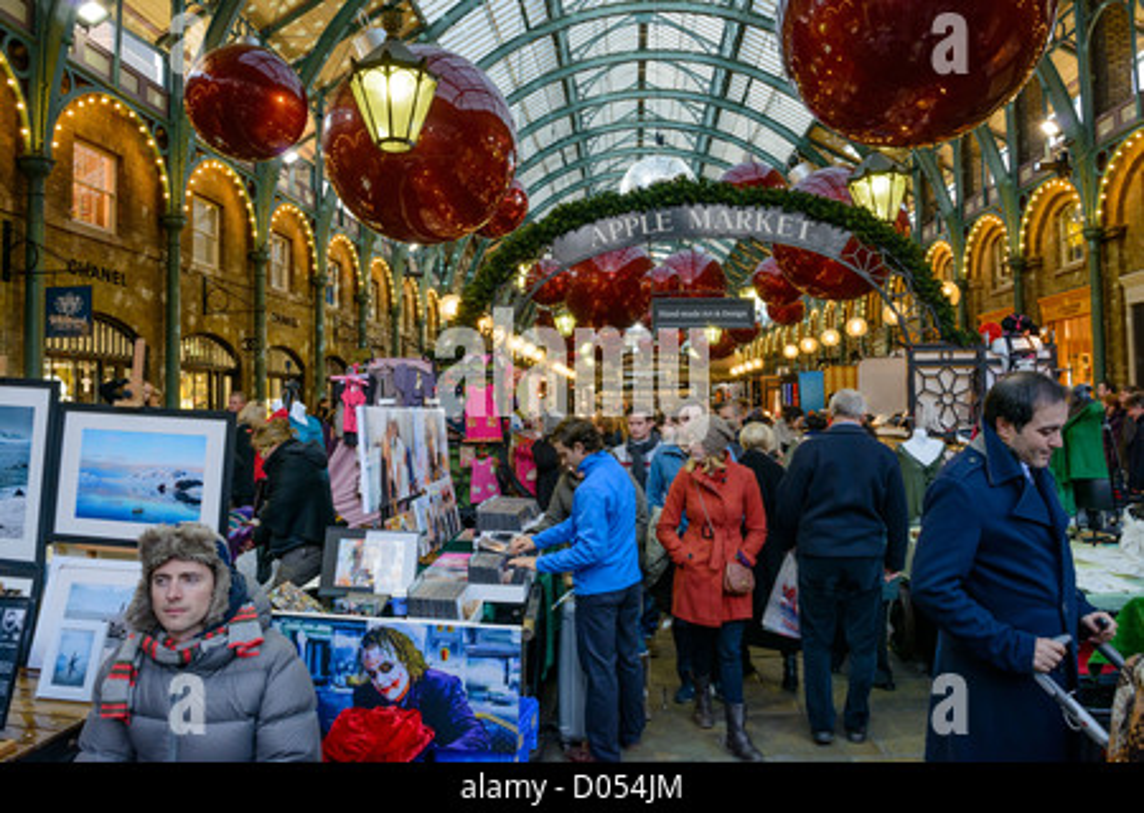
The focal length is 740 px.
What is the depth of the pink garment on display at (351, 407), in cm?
462.9
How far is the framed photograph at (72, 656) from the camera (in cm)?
244.9
